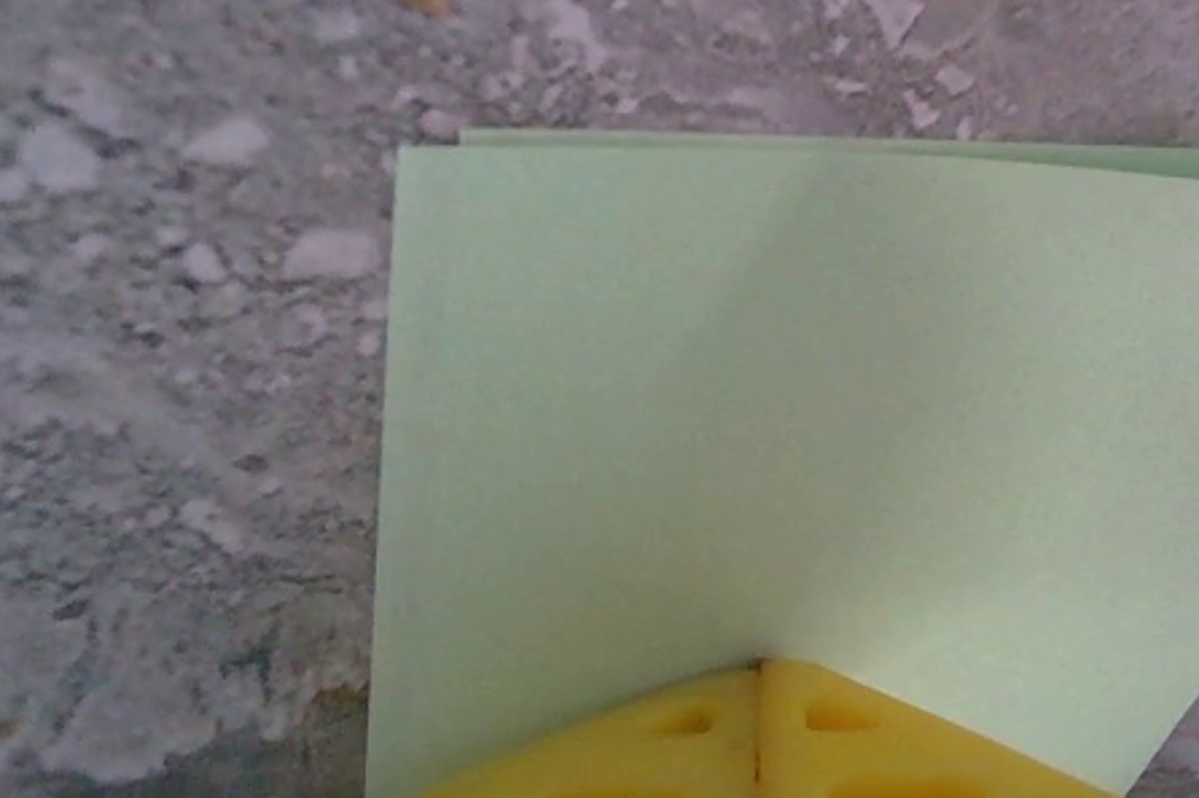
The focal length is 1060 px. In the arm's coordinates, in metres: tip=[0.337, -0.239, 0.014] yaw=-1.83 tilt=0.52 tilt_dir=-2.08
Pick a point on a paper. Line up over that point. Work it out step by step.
Paper: pixel (974, 428)
Spot straight below the gripper: (743, 718)
Gap right in the image ~ 0.019 m
Gap up in the image ~ 0.028 m
Image right, in the arm's axes = (cos(yaw), sin(yaw)) = (cos(-1.83), sin(-1.83)) = (-0.256, -0.967)
Image up, in the arm's axes = (-sin(yaw), cos(yaw)) = (0.967, -0.256)
Move = gap right * image right + gap up * image up = 0.019 * (-0.256, -0.967) + 0.028 * (0.967, -0.256) = (0.022, -0.026) m
Goal = tip + move = (0.337, -0.239) + (0.022, -0.026) = (0.359, -0.265) m
Length of the move = sqrt(0.022**2 + (-0.026)**2) = 0.034 m
Lined up before moving (within 0.02 m)? 0.034 >= 0.02, so no
